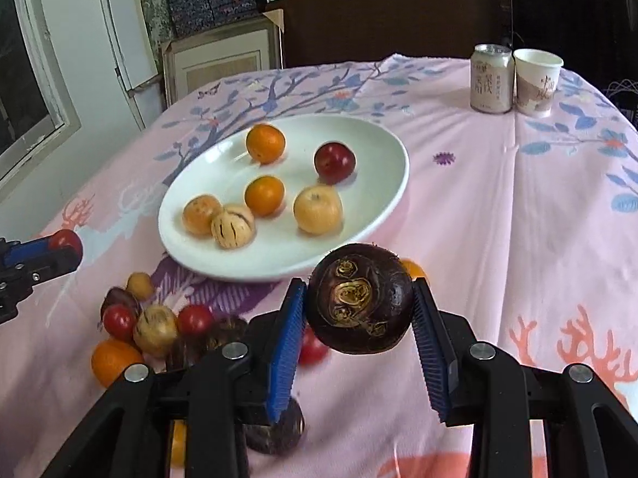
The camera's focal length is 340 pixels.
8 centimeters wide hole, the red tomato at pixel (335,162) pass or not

yes

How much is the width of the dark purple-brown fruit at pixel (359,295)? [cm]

3.6

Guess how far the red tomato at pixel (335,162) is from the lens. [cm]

32.2

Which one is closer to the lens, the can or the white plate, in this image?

white plate

